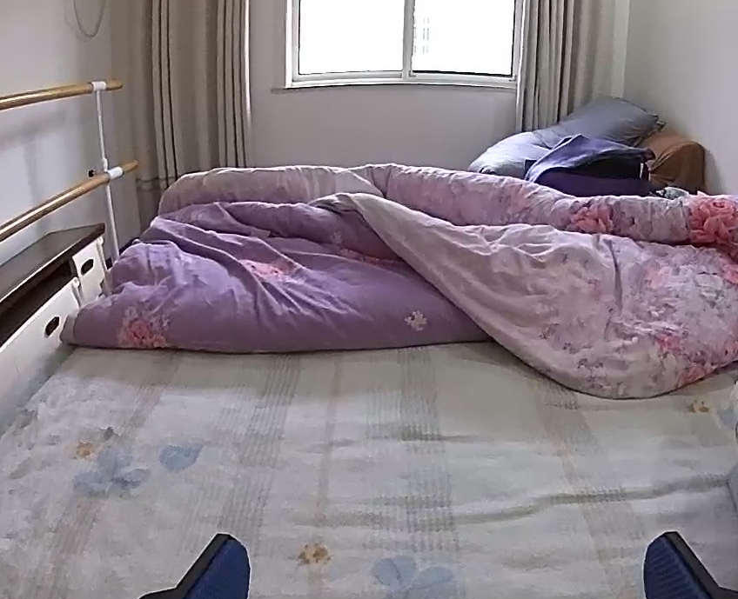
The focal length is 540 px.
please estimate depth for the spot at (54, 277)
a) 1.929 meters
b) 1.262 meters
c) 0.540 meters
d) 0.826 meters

a

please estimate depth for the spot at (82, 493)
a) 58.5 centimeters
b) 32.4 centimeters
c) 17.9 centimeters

a

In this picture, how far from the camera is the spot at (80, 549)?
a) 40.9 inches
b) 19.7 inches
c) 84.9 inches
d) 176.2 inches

b

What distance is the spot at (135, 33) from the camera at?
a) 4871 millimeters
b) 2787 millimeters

b

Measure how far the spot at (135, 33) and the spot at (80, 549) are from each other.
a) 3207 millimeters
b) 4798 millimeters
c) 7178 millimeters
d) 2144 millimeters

a

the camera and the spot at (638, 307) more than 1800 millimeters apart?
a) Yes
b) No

b

